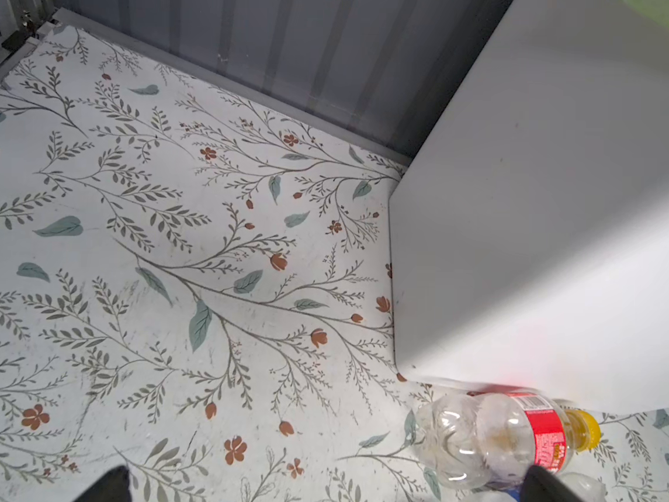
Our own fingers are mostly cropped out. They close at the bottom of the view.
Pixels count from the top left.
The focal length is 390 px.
In the pointing direction, the distance still to close between the jaws and the red label @ [551, 442] is 143 millimeters.
The red label @ [551, 442] is positioned to the gripper's right.
